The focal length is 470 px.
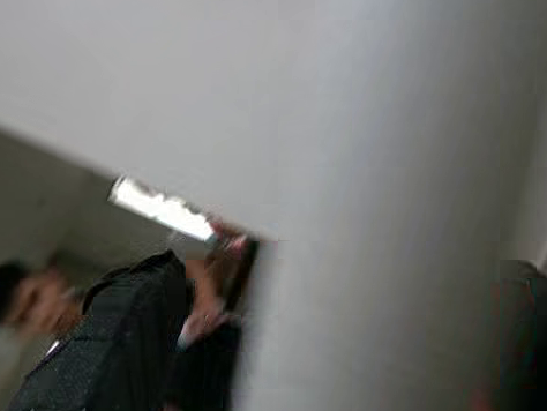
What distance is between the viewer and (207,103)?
0.881 m

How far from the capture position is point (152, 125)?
88.8cm

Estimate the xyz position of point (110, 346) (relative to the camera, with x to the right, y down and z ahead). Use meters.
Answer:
(-0.024, 0.021, 0.068)

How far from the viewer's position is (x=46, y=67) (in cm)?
87.4

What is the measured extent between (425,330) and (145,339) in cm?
4.5

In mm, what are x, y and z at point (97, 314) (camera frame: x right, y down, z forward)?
(-30, 18, 78)

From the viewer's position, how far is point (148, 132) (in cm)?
88.9

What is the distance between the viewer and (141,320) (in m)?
0.077

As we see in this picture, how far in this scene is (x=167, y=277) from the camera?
96mm

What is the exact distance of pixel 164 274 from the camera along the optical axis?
0.095 metres

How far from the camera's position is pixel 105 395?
0.064m

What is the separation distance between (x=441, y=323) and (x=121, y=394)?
0.153 ft

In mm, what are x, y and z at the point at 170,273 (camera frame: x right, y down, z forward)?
(-22, 14, 98)

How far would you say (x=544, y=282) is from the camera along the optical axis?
0.277 ft
